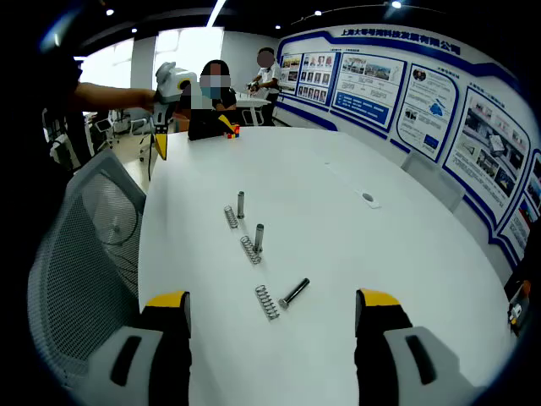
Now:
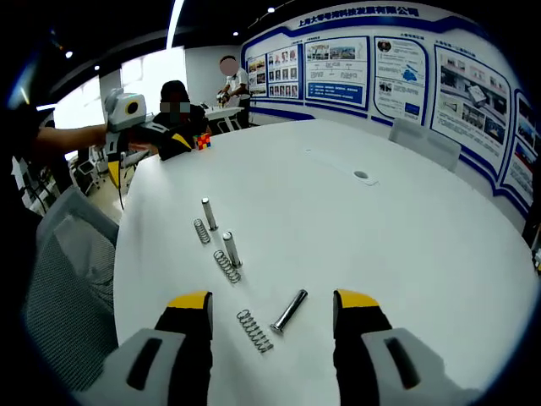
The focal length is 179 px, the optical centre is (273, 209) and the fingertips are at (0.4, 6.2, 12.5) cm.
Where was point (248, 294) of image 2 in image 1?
[265, 274]
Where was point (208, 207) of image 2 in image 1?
[241, 199]
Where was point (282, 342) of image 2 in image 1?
[286, 314]
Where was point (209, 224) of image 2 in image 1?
[237, 212]
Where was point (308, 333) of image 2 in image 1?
[306, 311]
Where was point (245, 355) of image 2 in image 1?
[258, 320]
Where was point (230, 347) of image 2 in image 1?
[247, 312]
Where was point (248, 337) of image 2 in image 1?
[262, 307]
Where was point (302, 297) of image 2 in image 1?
[305, 284]
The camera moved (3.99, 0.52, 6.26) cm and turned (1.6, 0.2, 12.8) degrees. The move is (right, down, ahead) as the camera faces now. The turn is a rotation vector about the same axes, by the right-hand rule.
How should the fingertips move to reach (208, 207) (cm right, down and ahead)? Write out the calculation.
Same point in image 1: (241, 199)
Lens distortion: too large to triangulate
Estimated depth ≈ 26.1 cm
Right of the camera ≈ -10.0 cm
Down from the camera ≈ -0.3 cm
From the fingertips = (right, down, depth) - fingertips = (-10.0, -0.3, 26.1) - (0.4, 6.2, 12.5) = (-10.4, -6.5, 13.6) cm
If I closed now, would that point be between the fingertips? no
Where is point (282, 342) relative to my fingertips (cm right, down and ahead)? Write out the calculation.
Same point in image 1: (286, 314)
Lens distortion: too large to triangulate
Estimated depth ≈ 14.8 cm
Right of the camera ≈ 0.9 cm
Down from the camera ≈ 13.7 cm
From the fingertips = (right, down, depth) - fingertips = (0.9, 13.7, 14.8) - (0.4, 6.2, 12.5) = (0.5, 7.5, 2.3) cm
If I closed now, would that point be between the fingertips? no
